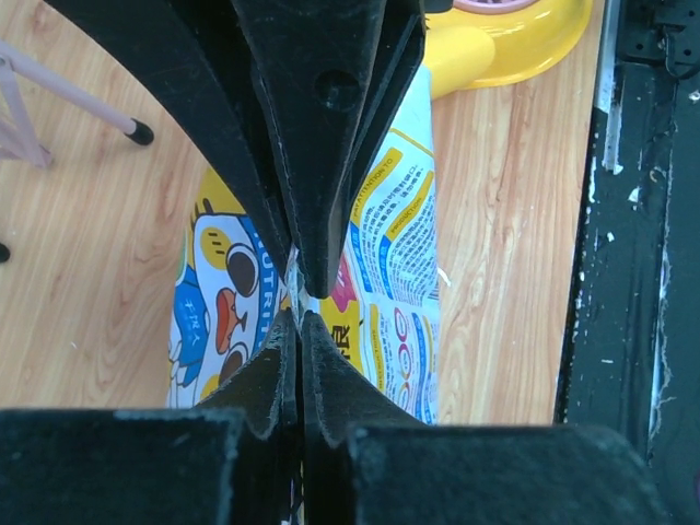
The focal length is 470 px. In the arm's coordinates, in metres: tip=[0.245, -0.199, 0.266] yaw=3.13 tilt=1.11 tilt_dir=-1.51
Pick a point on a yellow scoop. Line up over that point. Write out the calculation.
Yellow scoop: at (488, 49)
Where the gripper would land: (341, 352)
Offset right in the picture: about 0.129 m
Offset up in the picture: about 0.258 m
Picture right, in the arm's axes = (cos(yaw), sin(yaw)) = (cos(3.13), sin(3.13)) = (-1.000, 0.012)
Picture up, in the arm's axes = (-sin(yaw), cos(yaw)) = (-0.012, -1.000)
Move = offset right * picture right + offset up * picture up = 0.129 * (-1.000, 0.012) + 0.258 * (-0.012, -1.000) = (-0.132, -0.256) m
Goal = tip + move = (0.245, -0.199) + (-0.132, -0.256) = (0.113, -0.455) m
Length of the move = sqrt((-0.132)^2 + (-0.256)^2) = 0.288 m
Lined up to begin with (within 0.02 m)? 0.288 >= 0.02, so no
